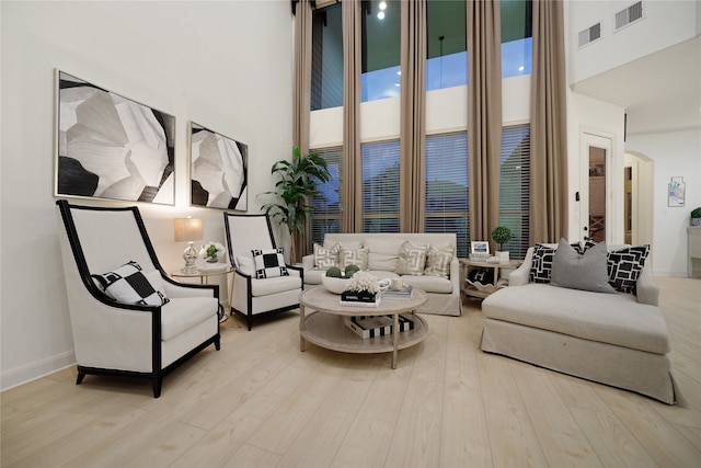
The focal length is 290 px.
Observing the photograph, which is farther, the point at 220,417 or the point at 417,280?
the point at 417,280

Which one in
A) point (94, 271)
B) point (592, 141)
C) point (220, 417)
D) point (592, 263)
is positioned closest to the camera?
point (220, 417)

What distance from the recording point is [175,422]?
148 centimetres

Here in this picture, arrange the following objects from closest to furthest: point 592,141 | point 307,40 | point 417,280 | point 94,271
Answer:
point 94,271
point 417,280
point 592,141
point 307,40

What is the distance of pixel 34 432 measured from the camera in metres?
1.42

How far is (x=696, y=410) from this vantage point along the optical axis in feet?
5.08

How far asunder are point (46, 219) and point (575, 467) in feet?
11.0

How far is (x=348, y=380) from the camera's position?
187 centimetres

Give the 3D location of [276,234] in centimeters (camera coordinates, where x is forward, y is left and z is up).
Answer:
(470, 120, 0)

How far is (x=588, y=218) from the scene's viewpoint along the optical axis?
155 inches

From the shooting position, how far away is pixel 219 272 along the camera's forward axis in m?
2.71

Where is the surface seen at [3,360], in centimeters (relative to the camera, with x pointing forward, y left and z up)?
(182, 217, -79)

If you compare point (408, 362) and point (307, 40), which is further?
point (307, 40)

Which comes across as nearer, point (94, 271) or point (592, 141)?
point (94, 271)

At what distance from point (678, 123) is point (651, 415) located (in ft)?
20.0

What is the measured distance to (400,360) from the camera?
2.17 meters

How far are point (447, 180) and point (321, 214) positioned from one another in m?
2.08

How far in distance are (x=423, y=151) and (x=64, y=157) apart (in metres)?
3.81

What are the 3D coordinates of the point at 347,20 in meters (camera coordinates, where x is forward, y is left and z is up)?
(4.64, 0.04, 3.42)

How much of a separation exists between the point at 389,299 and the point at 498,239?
6.71 feet

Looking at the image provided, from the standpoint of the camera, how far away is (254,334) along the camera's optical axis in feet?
8.84

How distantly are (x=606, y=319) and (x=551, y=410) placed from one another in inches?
27.0

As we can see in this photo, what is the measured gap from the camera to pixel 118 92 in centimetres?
246
